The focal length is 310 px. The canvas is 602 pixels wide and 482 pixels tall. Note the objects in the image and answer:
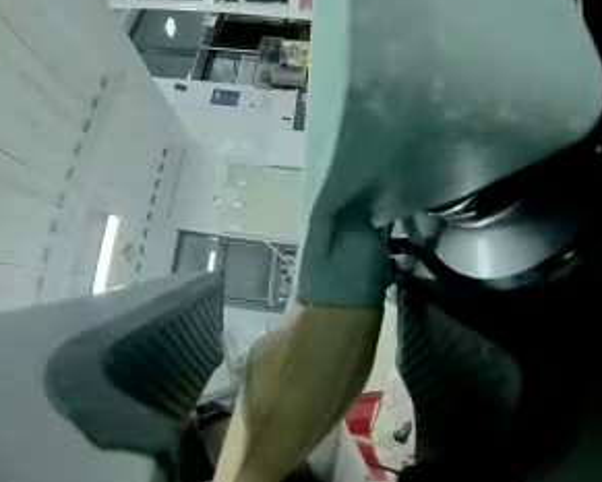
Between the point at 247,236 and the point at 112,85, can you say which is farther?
the point at 247,236

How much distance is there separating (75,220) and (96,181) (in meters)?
0.400

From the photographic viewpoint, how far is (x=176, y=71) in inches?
170.22

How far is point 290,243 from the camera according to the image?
4168 millimetres

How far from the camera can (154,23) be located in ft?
14.163

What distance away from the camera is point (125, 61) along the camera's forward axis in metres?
2.425

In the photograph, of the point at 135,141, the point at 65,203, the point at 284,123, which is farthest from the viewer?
the point at 284,123

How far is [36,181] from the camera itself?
194.3 cm

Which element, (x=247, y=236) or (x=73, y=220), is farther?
(x=247, y=236)

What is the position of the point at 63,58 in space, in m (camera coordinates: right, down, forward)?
(-1.857, -1.224, 1.784)

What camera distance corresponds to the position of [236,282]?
4.412 metres

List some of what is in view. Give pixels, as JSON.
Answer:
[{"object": "pan", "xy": [437, 15]}, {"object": "handle", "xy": [284, 431]}]

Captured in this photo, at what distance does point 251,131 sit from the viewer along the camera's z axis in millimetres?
4144

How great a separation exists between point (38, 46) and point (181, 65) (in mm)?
3200

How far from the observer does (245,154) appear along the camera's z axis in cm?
414.4

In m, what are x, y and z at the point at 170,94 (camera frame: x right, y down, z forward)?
(-2.041, -2.122, 4.229)

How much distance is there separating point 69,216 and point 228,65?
11.061 ft

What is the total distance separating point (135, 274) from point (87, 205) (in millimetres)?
1641
